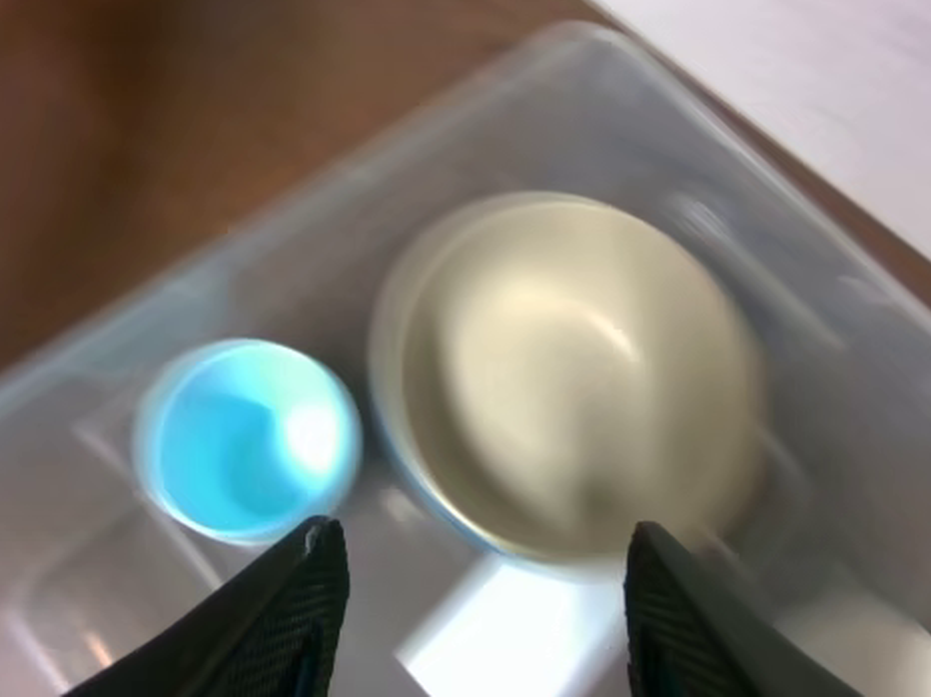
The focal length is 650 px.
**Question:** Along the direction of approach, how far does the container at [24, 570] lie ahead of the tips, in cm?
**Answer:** 15.6 centimeters forward.

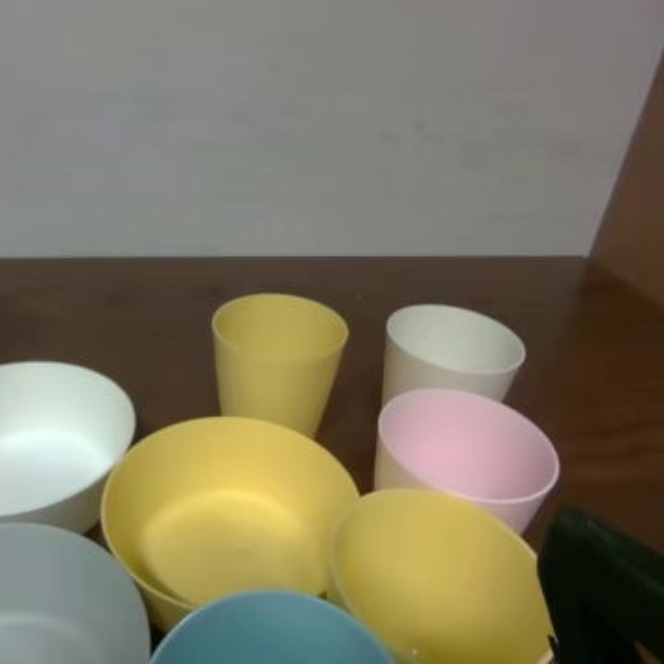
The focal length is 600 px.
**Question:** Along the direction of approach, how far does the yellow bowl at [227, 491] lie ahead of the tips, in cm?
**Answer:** 19.5 centimeters forward.

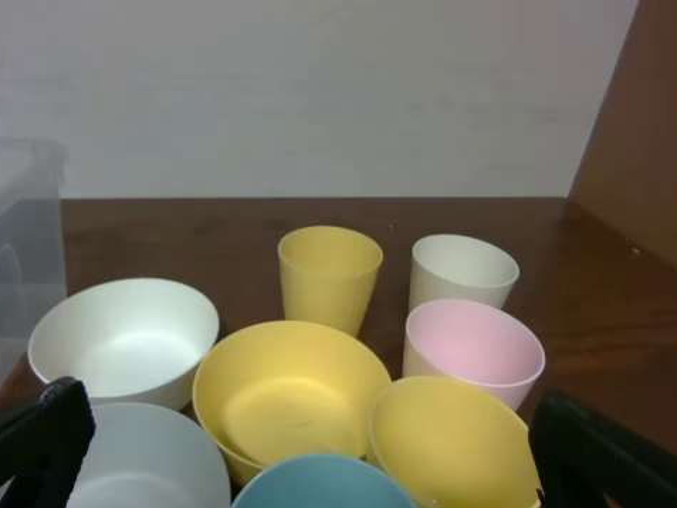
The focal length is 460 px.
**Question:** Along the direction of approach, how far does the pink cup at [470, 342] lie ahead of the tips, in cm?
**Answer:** 18.4 centimeters forward.

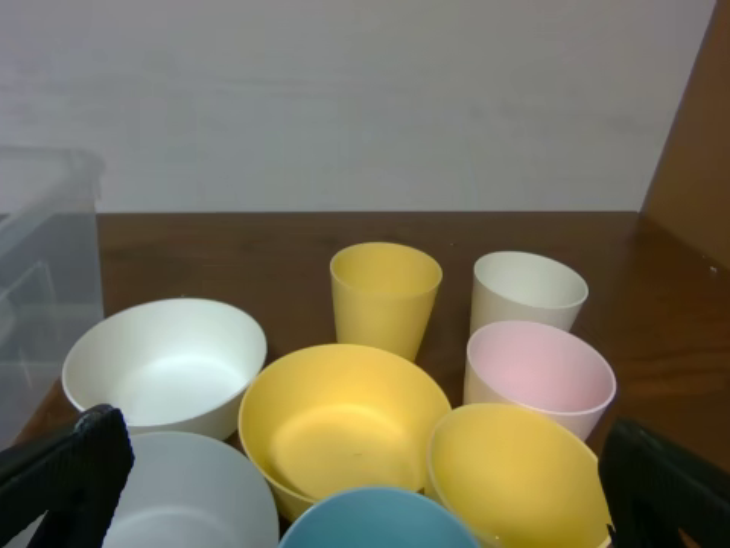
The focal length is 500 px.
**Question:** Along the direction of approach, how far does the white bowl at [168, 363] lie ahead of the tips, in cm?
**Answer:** 22.4 centimeters forward.

